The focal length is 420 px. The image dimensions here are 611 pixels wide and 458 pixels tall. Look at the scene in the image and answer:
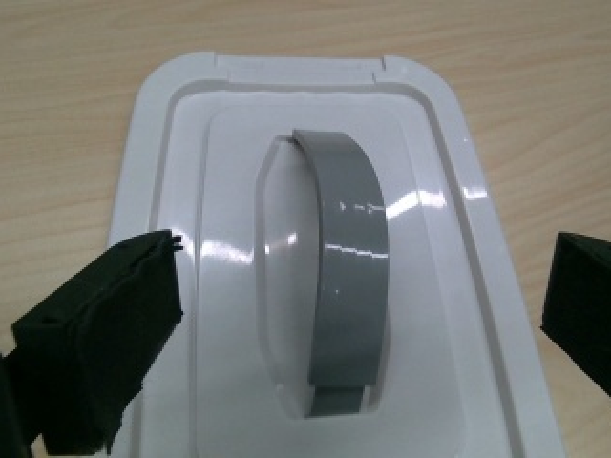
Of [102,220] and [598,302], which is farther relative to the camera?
[102,220]

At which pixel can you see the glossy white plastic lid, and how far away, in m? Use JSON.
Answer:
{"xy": [484, 237], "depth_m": 0.191}

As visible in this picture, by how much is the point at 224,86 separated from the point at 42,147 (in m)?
0.092

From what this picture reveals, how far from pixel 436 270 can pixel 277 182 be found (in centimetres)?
8.4

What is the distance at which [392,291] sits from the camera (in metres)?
0.180

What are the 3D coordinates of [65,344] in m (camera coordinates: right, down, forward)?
(-0.034, 0.017, 0.061)

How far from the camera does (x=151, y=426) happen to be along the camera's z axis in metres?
0.145

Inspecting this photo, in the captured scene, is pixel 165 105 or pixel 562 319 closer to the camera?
pixel 562 319

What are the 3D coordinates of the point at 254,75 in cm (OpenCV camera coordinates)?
(-2.7, -8.2, 22.3)

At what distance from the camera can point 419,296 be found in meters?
0.180

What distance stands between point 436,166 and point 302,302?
0.326ft

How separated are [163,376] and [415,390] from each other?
3.77 inches

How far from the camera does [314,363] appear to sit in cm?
13.9

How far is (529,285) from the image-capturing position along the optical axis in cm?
18.7

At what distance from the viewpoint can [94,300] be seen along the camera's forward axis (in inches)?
2.63

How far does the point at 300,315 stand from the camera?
172 millimetres

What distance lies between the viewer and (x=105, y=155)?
20.3 centimetres

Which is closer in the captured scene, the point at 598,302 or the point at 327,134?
the point at 598,302
